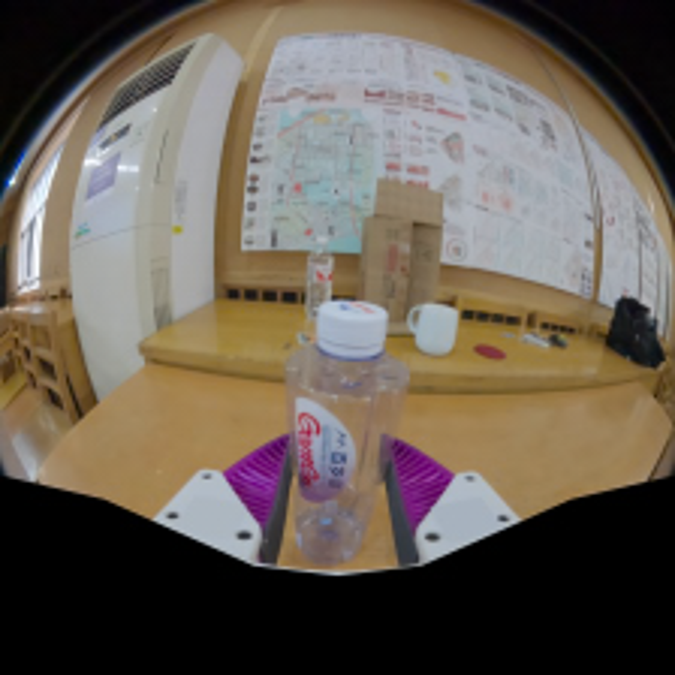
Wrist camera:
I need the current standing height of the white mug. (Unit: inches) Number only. 5.7
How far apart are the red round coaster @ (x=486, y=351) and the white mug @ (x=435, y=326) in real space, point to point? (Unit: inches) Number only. 7.6
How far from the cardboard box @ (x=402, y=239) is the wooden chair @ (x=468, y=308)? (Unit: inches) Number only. 17.2
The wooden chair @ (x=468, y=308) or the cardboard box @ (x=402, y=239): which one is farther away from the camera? wooden chair
